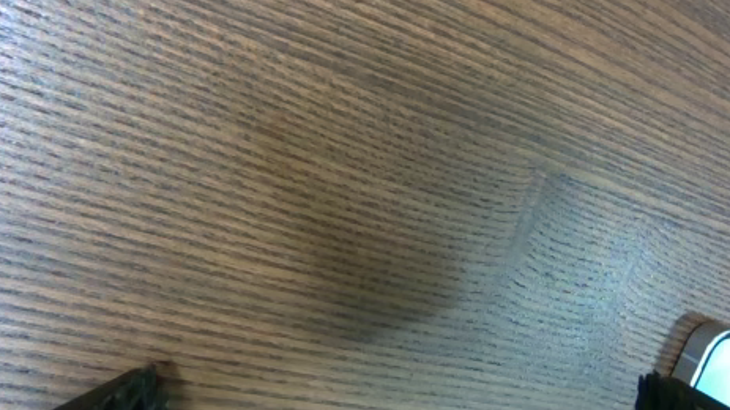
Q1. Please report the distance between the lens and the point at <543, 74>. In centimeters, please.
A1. 11.5

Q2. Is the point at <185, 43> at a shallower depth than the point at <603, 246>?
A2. Yes.

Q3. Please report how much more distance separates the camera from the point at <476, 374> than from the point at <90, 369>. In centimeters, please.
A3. 2.4

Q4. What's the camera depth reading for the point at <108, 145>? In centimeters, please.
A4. 9.4

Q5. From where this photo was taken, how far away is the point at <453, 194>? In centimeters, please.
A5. 11.3

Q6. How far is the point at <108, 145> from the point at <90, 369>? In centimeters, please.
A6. 4.2

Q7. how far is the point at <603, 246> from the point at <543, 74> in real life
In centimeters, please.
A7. 4.7

